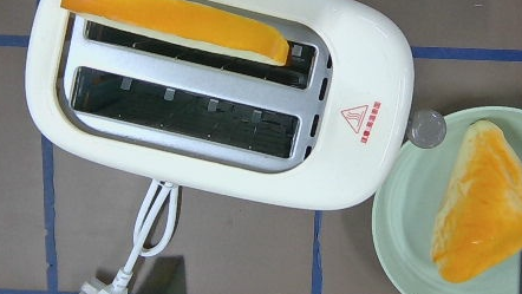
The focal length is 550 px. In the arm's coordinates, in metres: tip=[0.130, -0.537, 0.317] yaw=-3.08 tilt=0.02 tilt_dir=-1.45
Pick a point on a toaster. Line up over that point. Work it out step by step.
Toaster: at (301, 134)
Where the gripper would land: (330, 141)
Gap right in the image ≈ -0.016 m
Gap up in the image ≈ 0.004 m
Image right, in the arm's axes = (cos(yaw), sin(yaw)) = (cos(-3.08), sin(-3.08)) = (-0.998, -0.062)
Image up, in the arm's axes = (-sin(yaw), cos(yaw)) = (0.062, -0.998)
Move = gap right · image right + gap up · image up = -0.016 · (-0.998, -0.062) + 0.004 · (0.062, -0.998) = (0.016, -0.003) m
Target = tip + move = (0.130, -0.537) + (0.016, -0.003) = (0.146, -0.540) m
Length of the move = √(0.016² + (-0.003)²) = 0.016 m
Already lined up (within 0.02 m)? 0.016 < 0.02, so yes
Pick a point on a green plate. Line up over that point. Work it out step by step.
Green plate: at (406, 202)
Where the gripper would land: (330, 141)
Gap right in the image ≈ 0.072 m
Gap up in the image ≈ -0.097 m
Image right, in the arm's axes = (cos(yaw), sin(yaw)) = (cos(-3.08), sin(-3.08)) = (-0.998, -0.062)
Image up, in the arm's axes = (-sin(yaw), cos(yaw)) = (0.062, -0.998)
Move = gap right · image right + gap up · image up = 0.072 · (-0.998, -0.062) + (-0.097) · (0.062, -0.998) = (-0.078, 0.092) m
Target = tip + move = (0.130, -0.537) + (-0.078, 0.092) = (0.052, -0.445) m
Length of the move = √((-0.078)² + 0.092²) = 0.121 m
Already lined up (within 0.02 m)? 0.121 ≥ 0.02, so no
